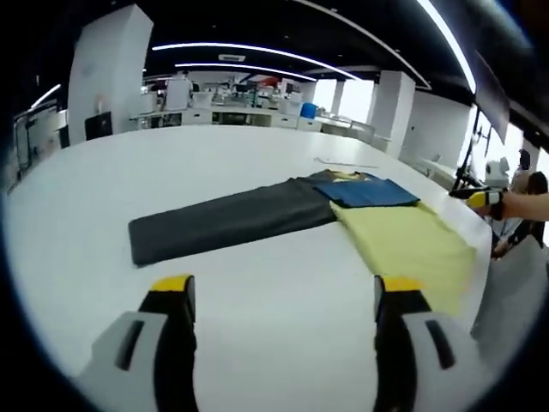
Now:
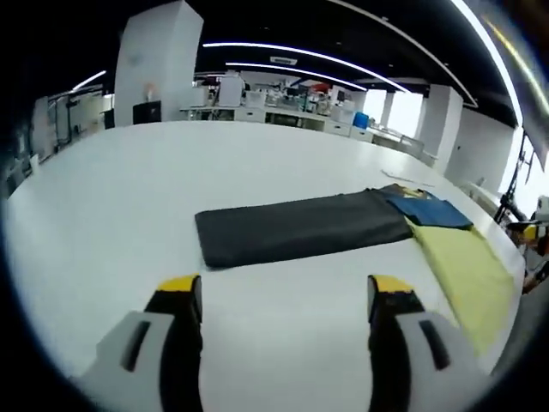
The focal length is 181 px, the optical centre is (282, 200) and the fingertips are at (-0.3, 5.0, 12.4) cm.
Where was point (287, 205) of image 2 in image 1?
[209, 203]
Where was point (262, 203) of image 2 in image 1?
[187, 205]
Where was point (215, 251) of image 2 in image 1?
[143, 252]
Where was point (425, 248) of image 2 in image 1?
[350, 230]
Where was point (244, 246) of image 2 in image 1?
[165, 245]
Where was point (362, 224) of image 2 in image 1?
[276, 214]
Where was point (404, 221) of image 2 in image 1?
[327, 206]
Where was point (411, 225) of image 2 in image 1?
[335, 209]
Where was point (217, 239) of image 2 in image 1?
[145, 241]
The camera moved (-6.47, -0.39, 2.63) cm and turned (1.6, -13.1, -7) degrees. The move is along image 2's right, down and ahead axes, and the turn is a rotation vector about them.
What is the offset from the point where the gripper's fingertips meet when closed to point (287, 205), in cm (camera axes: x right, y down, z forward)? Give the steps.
Match in image 1: (209, 203)
Lens distortion: too large to triangulate
Estimated depth ~ 26.6 cm
Right of the camera = (x - centre x) * depth / focal length = (287 - 282) * 26.6 / 181 = 0.7 cm
Down from the camera = (y - centre y) * depth / focal length = (205 - 200) * 26.6 / 181 = 0.7 cm
Offset = (right, down, depth) - fingertips = (0.7, 0.7, 26.6) - (-0.3, 5.0, 12.4) = (1.0, -4.3, 14.2) cm
Between the fingers? no
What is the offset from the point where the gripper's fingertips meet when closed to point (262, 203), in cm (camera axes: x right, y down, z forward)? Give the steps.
Match in image 1: (187, 205)
Lens distortion: too large to triangulate
Estimated depth ~ 26.6 cm
Right of the camera = (x - centre x) * depth / focal length = (262 - 282) * 26.6 / 181 = -2.9 cm
Down from the camera = (y - centre y) * depth / focal length = (203 - 200) * 26.6 / 181 = 0.4 cm
Offset = (right, down, depth) - fingertips = (-2.9, 0.4, 26.6) - (-0.3, 5.0, 12.4) = (-2.6, -4.6, 14.2) cm
Between the fingers? no
